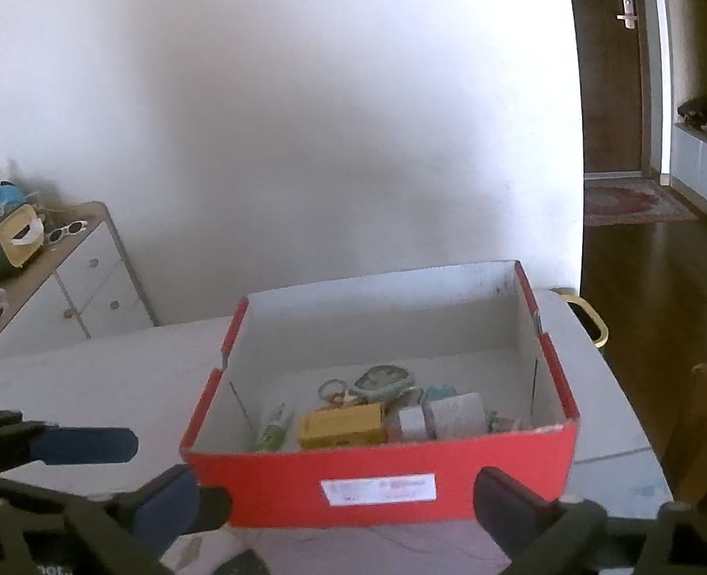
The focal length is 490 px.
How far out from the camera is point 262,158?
1.203 meters

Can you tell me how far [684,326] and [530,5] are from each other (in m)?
1.297

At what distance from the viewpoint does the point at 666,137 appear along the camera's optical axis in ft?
7.871

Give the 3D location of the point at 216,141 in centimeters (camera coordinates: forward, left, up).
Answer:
(117.9, 33.7, 37.6)

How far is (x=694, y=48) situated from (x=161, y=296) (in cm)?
297.1

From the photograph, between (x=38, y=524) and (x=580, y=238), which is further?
(x=580, y=238)

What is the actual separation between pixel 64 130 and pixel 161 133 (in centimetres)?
29.7

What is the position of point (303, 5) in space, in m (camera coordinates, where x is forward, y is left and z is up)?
(1.006, 0.106, 0.656)

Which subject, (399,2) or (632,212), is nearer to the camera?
(399,2)

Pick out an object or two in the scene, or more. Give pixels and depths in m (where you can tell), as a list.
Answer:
- silver roll [412,423]: 0.365 m
- yellow carton [342,426]: 0.389 m
- yellow-rimmed bin [591,316]
- green tube [276,426]: 0.460 m
- red box [282,489]: 0.337 m
- cluttered sideboard [83,283]: 1.109 m

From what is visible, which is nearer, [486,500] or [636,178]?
[486,500]

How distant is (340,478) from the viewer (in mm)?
322

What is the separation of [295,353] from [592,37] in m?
2.720

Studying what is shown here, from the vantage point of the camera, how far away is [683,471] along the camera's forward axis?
0.445 m

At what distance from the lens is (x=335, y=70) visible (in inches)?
42.88

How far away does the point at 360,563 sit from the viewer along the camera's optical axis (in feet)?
1.105

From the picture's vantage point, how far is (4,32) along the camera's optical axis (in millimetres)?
970

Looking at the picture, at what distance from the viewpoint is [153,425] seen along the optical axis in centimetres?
51.8
